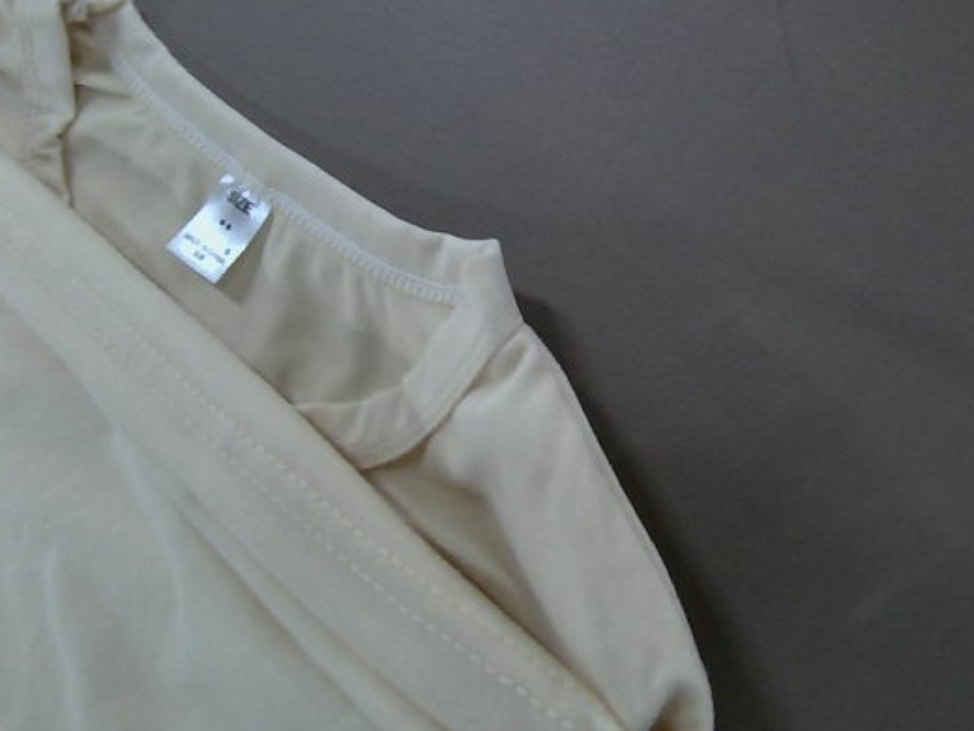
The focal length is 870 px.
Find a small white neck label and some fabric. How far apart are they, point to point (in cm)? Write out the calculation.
Small white neck label: at (235, 212), depth ≈ 23.3 cm
Fabric: at (293, 522), depth ≈ 19.6 cm
Difference in the image plane ≈ 8.0 cm
Depth difference = 23.3 − 19.6 = 3.7 cm
Total distance = √(difference in the image plane² + depth difference²) = √(8.0² + 3.7²) = 8.8 cm
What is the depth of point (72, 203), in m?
0.25
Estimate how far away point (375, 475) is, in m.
0.20
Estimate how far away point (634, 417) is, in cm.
20.0
